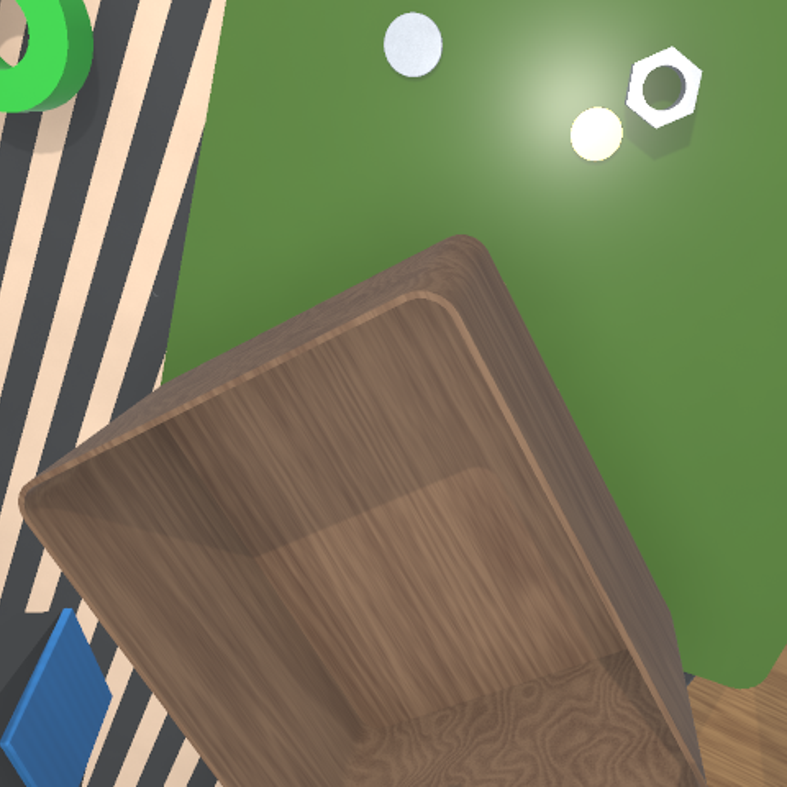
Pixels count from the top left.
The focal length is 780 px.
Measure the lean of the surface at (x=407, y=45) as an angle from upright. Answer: 90 degrees.
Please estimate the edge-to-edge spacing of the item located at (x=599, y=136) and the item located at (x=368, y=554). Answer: 2.1 in.
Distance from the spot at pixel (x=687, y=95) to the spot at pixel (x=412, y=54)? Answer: 4.4 in.
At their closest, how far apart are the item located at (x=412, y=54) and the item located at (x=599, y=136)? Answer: 2.4 in.
